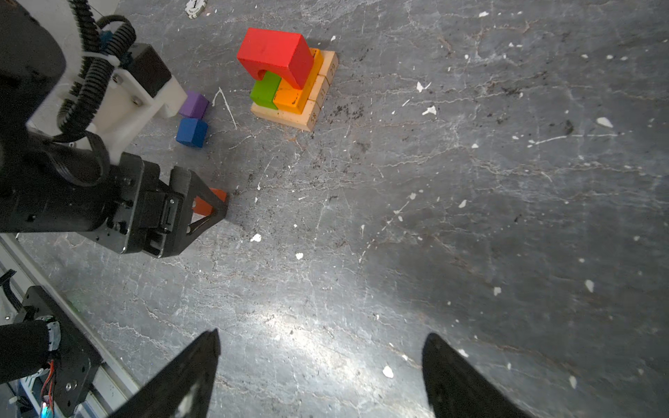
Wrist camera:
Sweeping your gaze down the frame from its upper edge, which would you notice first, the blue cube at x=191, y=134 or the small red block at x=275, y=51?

the small red block

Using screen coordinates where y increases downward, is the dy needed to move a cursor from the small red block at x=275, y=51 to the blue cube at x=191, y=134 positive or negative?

positive

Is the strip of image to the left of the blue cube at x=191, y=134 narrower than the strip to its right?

yes

